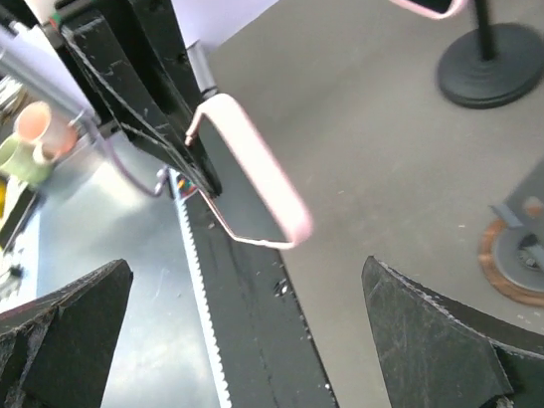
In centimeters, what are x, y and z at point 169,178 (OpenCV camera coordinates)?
(-17.2, -4.2, 64.9)

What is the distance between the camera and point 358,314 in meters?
0.412

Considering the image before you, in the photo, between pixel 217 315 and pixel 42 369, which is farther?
pixel 217 315

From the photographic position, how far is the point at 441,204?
0.421m

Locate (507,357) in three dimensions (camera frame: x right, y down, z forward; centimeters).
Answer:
(4.1, 2.7, 6.8)

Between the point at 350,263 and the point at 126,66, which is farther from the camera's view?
the point at 350,263

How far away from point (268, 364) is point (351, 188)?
0.228 m

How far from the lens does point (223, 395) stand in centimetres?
43.7

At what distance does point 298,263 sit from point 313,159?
144mm

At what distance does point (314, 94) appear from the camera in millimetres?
579

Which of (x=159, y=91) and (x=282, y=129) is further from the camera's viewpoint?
(x=282, y=129)

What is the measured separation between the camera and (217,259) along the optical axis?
526mm

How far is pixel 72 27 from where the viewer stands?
0.192 metres

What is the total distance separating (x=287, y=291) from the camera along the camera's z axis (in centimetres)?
46.0

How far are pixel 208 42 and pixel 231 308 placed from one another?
0.572 meters

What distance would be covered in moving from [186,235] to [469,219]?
370 millimetres

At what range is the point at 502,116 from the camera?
0.430 metres

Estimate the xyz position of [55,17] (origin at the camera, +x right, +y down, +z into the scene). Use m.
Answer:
(-0.111, -0.095, 0.195)

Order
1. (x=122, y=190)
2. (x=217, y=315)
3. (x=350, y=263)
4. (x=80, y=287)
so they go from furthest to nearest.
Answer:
(x=122, y=190), (x=217, y=315), (x=350, y=263), (x=80, y=287)

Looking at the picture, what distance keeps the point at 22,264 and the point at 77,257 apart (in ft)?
0.564

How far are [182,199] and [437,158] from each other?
0.368 meters

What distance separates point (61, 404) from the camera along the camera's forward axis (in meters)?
0.092

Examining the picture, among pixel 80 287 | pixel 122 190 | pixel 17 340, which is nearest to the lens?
pixel 17 340
